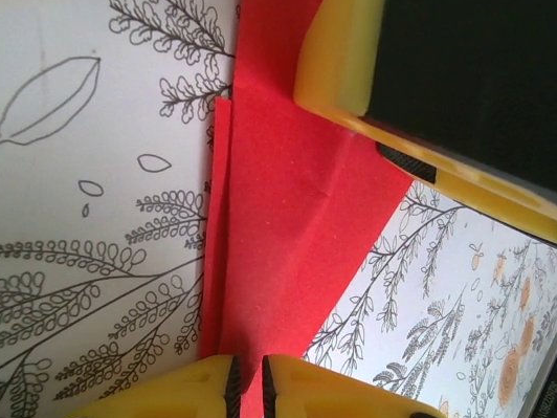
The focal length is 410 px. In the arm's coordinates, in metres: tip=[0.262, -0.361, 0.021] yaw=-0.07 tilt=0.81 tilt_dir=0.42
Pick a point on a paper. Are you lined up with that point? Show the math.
Paper: at (292, 212)
Where the gripper would land, going straight down: (242, 367)
Offset right in the picture ≈ 0.016 m
Offset up in the picture ≈ 0.036 m
Picture right, in the arm's axes = (cos(yaw), sin(yaw)) = (cos(-0.07), sin(-0.07)) = (0.998, -0.070)
Picture up, in the arm's axes = (-sin(yaw), cos(yaw)) = (0.070, 0.998)
Move = offset right · picture right + offset up · picture up = 0.016 · (0.998, -0.070) + 0.036 · (0.070, 0.998) = (0.018, 0.035) m
Target = tip + move = (0.262, -0.361) + (0.018, 0.035) = (0.280, -0.326) m
Length of the move = √(0.018² + 0.035²) = 0.039 m
Lined up (within 0.02 m)? 0.039 ≥ 0.02, so no
